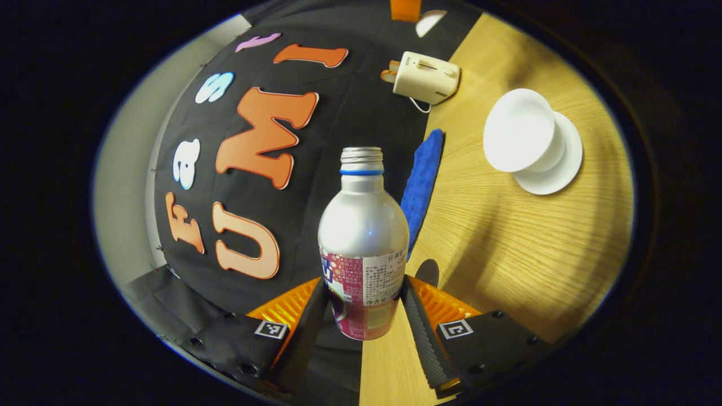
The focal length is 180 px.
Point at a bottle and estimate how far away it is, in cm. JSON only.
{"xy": [362, 226], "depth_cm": 9.2}
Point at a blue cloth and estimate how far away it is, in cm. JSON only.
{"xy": [427, 155], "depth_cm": 39.1}
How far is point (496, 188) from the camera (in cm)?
16.5
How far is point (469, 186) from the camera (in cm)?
22.9
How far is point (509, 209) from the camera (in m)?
0.136
